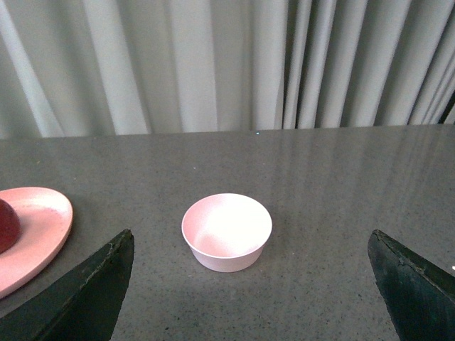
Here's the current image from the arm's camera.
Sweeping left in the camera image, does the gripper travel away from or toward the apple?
Toward
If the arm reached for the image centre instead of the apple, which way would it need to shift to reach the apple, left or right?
Left
